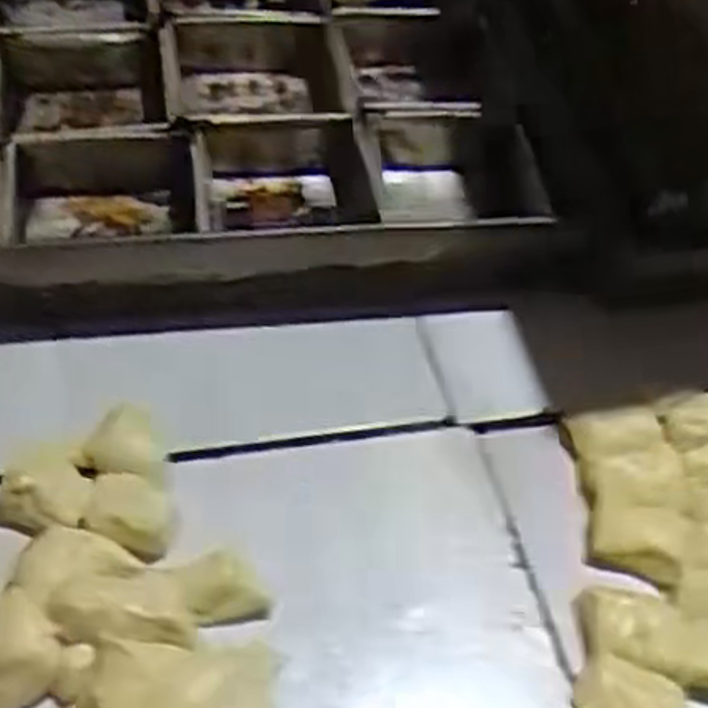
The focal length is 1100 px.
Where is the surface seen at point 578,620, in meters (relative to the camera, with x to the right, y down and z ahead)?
(0.107, 0.128, 0.530)

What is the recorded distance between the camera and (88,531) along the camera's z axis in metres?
0.505

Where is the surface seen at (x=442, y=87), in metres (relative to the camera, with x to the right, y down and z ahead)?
(0.060, -0.183, 0.783)

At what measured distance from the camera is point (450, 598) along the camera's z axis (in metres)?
0.527

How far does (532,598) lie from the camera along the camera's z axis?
0.535m

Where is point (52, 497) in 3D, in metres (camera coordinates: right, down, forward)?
(-0.143, 0.068, 0.511)

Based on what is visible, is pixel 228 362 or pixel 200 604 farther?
pixel 228 362

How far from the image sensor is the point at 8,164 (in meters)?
0.610

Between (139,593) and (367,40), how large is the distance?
435mm

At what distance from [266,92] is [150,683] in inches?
17.22

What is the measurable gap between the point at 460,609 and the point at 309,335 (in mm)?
188

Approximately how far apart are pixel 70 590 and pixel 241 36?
16.14 inches

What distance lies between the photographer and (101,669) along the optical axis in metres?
0.460

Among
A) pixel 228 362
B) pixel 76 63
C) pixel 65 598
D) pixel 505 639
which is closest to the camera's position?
pixel 65 598

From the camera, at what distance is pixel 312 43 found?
2.446 ft

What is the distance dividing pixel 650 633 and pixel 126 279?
1.046 feet

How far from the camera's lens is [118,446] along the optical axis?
542mm

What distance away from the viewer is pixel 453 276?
2.065 feet

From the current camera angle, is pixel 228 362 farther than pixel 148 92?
No

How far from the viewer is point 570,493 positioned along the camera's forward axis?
57.7 centimetres

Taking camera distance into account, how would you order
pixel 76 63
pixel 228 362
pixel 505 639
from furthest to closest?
pixel 76 63 > pixel 228 362 > pixel 505 639

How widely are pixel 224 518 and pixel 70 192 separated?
0.229 meters

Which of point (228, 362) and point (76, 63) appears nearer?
point (228, 362)
